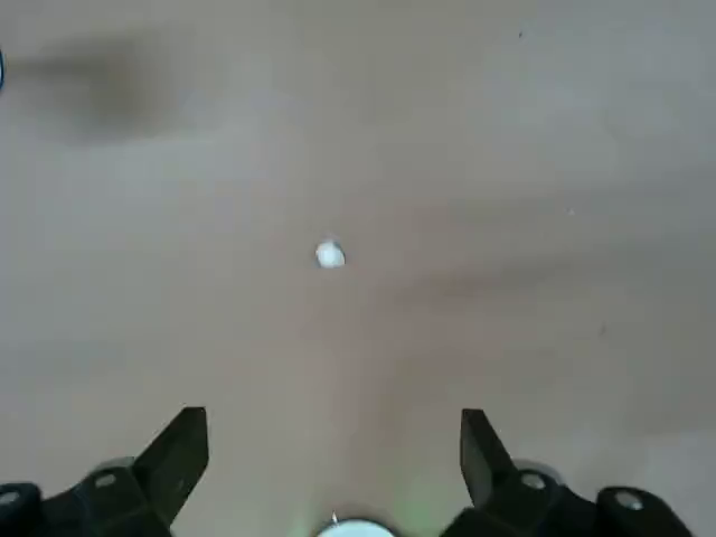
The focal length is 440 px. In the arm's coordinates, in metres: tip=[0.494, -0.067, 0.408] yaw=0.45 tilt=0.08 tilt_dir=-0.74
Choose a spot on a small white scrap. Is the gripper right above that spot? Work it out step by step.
Small white scrap: pixel (329, 252)
Spot straight below the gripper: (348, 249)
Offset right in the picture ≈ -0.025 m
Offset up in the picture ≈ -0.003 m
Picture right, in the arm's axes = (cos(yaw), sin(yaw)) = (cos(0.45), sin(0.45)) = (0.900, 0.435)
Picture up, in the arm's axes = (-sin(yaw), cos(yaw)) = (-0.435, 0.900)
Move = offset right × picture right + offset up × picture up = -0.025 × (0.900, 0.435) + (-0.003) × (-0.435, 0.900) = (-0.021, -0.014) m
New position = tip + move = (0.494, -0.067) + (-0.021, -0.014) = (0.473, -0.081) m
Length of the move = √((-0.021)² + (-0.014)²) = 0.025 m
Lined up (within 0.02 m)? 0.025 ≥ 0.02, so no
